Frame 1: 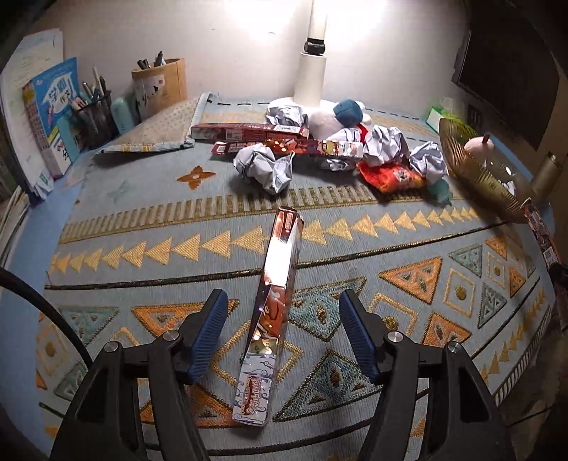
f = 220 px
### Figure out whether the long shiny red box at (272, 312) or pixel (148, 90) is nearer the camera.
The long shiny red box at (272, 312)

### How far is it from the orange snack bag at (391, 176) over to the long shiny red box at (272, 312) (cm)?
Roughly 18.9 centimeters

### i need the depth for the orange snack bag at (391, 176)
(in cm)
Roughly 21.2 centimeters

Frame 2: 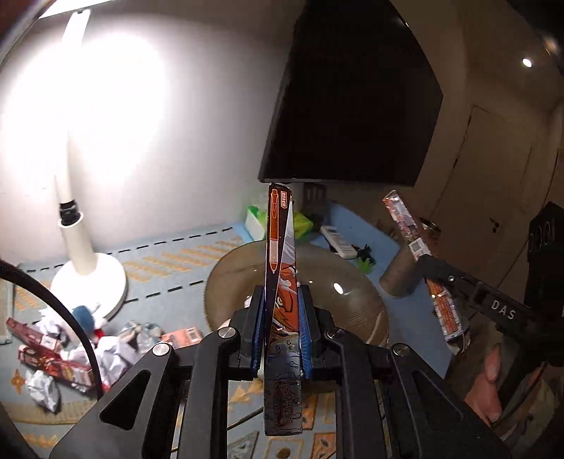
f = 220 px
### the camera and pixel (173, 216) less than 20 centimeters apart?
No

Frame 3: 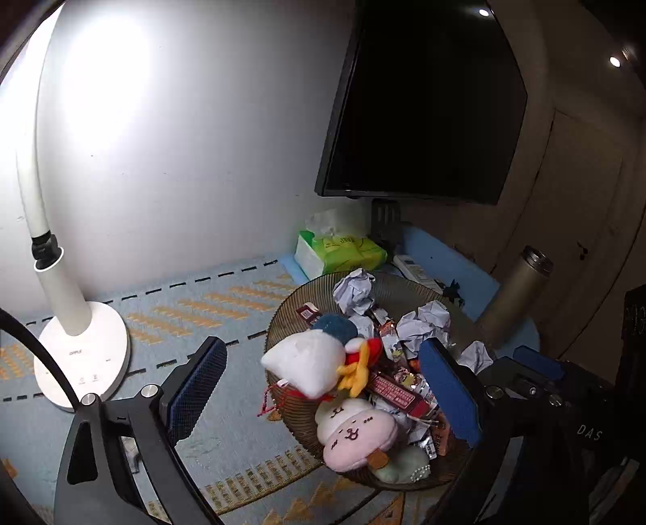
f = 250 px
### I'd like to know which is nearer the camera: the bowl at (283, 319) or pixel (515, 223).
The bowl at (283, 319)

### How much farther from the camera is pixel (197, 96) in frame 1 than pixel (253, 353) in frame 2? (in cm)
22.7 centimeters

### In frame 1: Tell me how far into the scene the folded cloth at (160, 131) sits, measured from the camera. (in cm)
Roughly 25.8 centimeters

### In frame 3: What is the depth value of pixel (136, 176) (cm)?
Roughly 22.1 centimeters

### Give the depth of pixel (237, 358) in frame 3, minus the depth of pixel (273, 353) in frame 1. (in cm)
14.8 centimeters

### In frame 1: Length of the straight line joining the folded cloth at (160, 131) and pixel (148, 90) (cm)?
Roughly 8.4 centimeters

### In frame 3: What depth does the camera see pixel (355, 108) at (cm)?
Roughly 23.1 centimeters

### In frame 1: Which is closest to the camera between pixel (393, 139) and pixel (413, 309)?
Pixel (413, 309)

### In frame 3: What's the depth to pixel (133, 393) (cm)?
Roughly 18.1 centimeters

